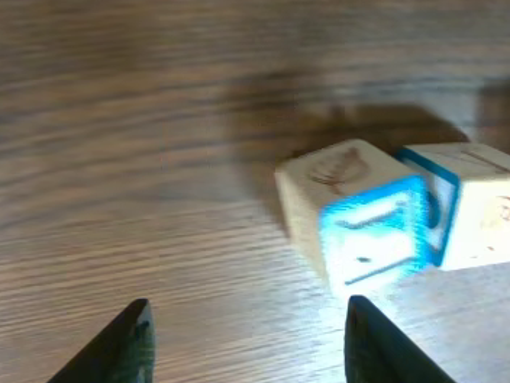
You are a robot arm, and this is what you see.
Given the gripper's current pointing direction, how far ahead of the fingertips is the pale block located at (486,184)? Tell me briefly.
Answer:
The pale block located at (486,184): 41 mm.
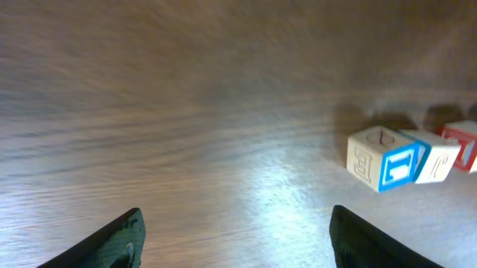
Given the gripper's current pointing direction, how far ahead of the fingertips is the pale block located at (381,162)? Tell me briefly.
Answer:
The pale block located at (381,162): 56 mm.
